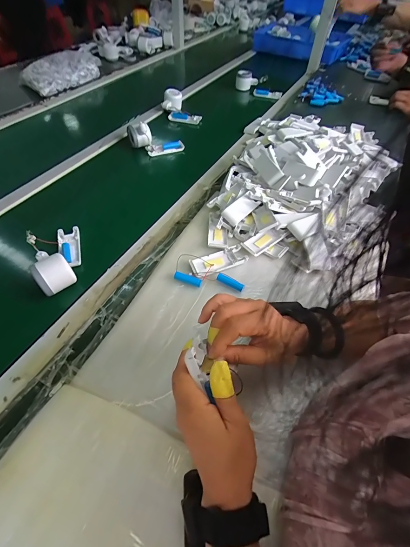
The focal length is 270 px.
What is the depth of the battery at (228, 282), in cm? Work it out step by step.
Edge pixels: (217, 275), (243, 289)
True size ≈ 5.2 cm
Apparent size = sqrt((243 - 217)^2 + (289 - 275)^2) = 30 px
Depth = focal length * true size / apparent size = 270 * 5.2 / 30 = 46.8 cm
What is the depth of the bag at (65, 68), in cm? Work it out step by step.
Edge pixels: (21, 84), (98, 57)
True size ≈ 30.7 cm
Apparent size = sqrt((98 - 21)^2 + (84 - 57)^2) = 82 px
Depth = focal length * true size / apparent size = 270 * 30.7 / 82 = 101.1 cm
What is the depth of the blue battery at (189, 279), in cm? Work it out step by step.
Edge pixels: (174, 274), (201, 283)
True size ≈ 5.1 cm
Apparent size = sqrt((201 - 174)^2 + (283 - 274)^2) = 28 px
Depth = focal length * true size / apparent size = 270 * 5.1 / 28 = 49.2 cm
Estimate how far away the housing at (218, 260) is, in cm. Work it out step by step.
Edge pixels: (192, 272), (246, 255)
True size ≈ 10.6 cm
Apparent size = sqrt((246 - 192)^2 + (272 - 255)^2) = 57 px
Depth = focal length * true size / apparent size = 270 * 10.6 / 57 = 50.2 cm
